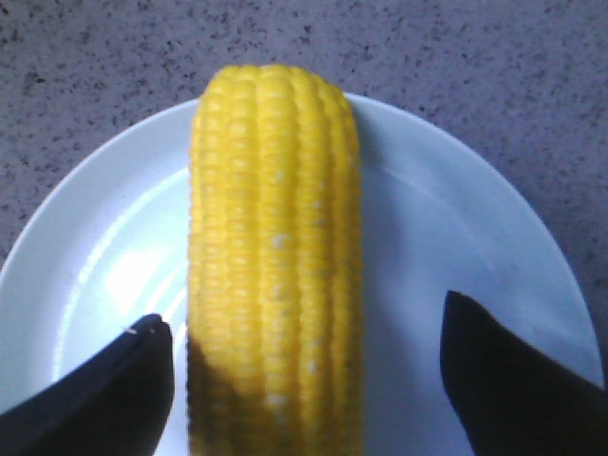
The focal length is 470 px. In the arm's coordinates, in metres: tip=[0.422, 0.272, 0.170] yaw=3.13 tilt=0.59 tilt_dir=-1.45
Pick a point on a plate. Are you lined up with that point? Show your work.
Plate: pixel (96, 261)
Going straight down, the gripper lands at: (313, 345)
Offset right in the picture ≈ -0.077 m
Offset up in the picture ≈ 0.028 m
Picture right, in the arm's axes = (cos(yaw), sin(yaw)) = (cos(3.13), sin(3.13)) = (-1.000, 0.012)
Picture up, in the arm's axes = (-sin(yaw), cos(yaw)) = (-0.012, -1.000)
Move = offset right × picture right + offset up × picture up = -0.077 × (-1.000, 0.012) + 0.028 × (-0.012, -1.000) = (0.077, -0.029) m
New position = tip + move = (0.422, 0.272) + (0.077, -0.029) = (0.499, 0.243) m
Length of the move = √(0.077² + (-0.029)²) = 0.082 m
Lined up (within 0.02 m)? 0.082 ≥ 0.02, so no
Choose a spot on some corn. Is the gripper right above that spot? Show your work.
Corn: pixel (275, 374)
Going straight down, the gripper lands at: (313, 345)
Offset right in the picture ≈ -0.008 m
Offset up in the picture ≈ -0.006 m
Picture right, in the arm's axes = (cos(yaw), sin(yaw)) = (cos(3.13), sin(3.13)) = (-1.000, 0.012)
Picture up, in the arm's axes = (-sin(yaw), cos(yaw)) = (-0.012, -1.000)
Move = offset right × picture right + offset up × picture up = -0.008 × (-1.000, 0.012) + (-0.006) × (-0.012, -1.000) = (0.008, 0.006) m
New position = tip + move = (0.422, 0.272) + (0.008, 0.006) = (0.430, 0.278) m
Length of the move = √(0.008² + 0.006²) = 0.010 m
Lined up (within 0.02 m)? 0.010 < 0.02, so yes
